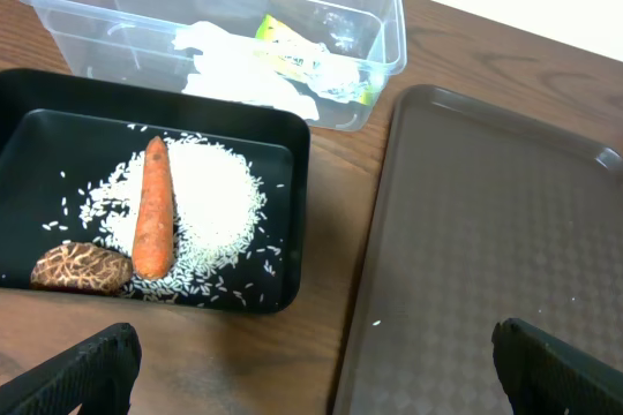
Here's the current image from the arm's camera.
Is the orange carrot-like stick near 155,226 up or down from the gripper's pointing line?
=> In the gripper frame, the vertical direction toward the orange carrot-like stick near 155,226 is down.
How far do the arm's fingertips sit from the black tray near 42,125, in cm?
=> The black tray near 42,125 lies roughly 36.3 cm from the fingertips.
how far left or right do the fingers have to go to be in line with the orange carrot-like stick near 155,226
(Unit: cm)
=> Laterally, the orange carrot-like stick near 155,226 lies away from the gripper tips by 12.3 cm left.
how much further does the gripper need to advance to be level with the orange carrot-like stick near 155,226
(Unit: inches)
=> Moving straight along its axis, the tool tip reaches the level of the orange carrot-like stick near 155,226 after 7.0 in.
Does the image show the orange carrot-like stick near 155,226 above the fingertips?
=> Yes.
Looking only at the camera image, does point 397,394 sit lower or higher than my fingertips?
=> Point 397,394 is lower in the camera image.
